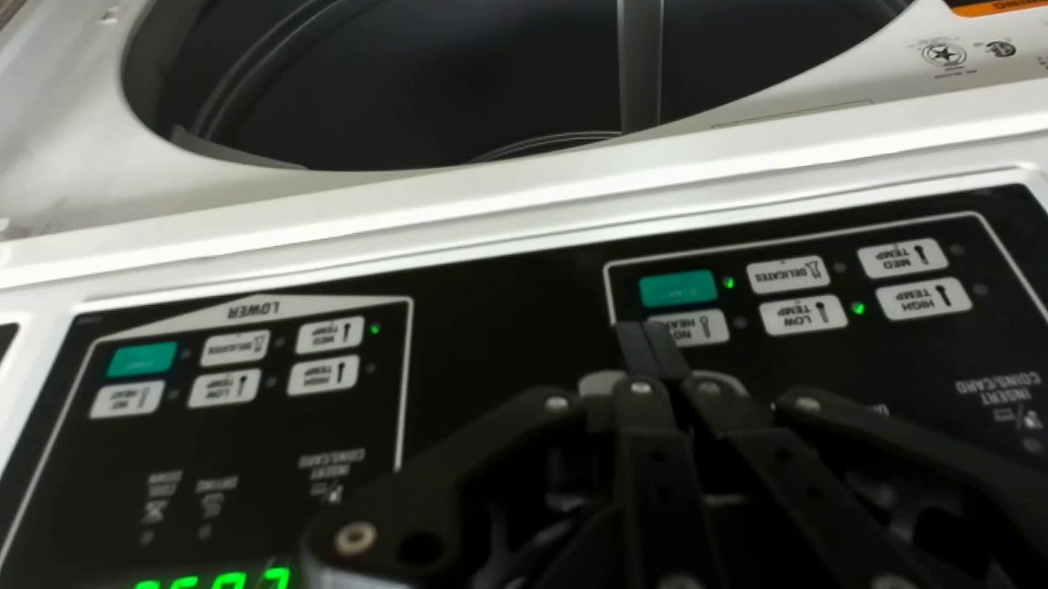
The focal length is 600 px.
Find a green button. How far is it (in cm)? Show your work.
Position in the image: (677, 287)
Edge pixels: (640, 294), (715, 284)
Size in pixels = √((715 − 640)² + (294 − 284)²) = 76 px
Physical size ≈ 2.4 cm
Depth = focal length × physical size / size in pixels = 600 × 2.4 / 76 = 18.9 cm
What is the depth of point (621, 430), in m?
0.107
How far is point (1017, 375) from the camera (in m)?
0.166
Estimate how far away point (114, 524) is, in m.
0.181
